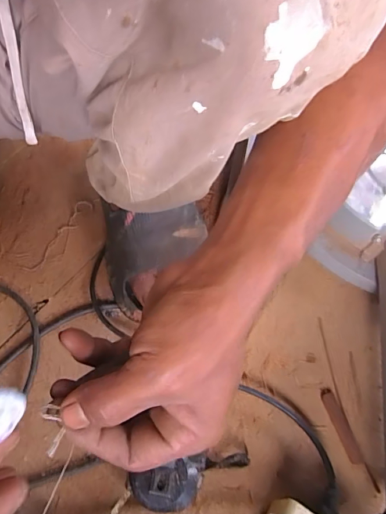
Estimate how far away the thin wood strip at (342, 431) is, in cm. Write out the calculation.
Edges: (324, 388), (359, 465)
Real span ≈ 8.6 cm
Span in the image = √((359 - 324)² + (465 - 388)²) = 85 px
Focal length ≈ 400 px
Distance from the camera = focal length × real span / span in the image = 400 × 8.6 / 85 = 40.5 cm
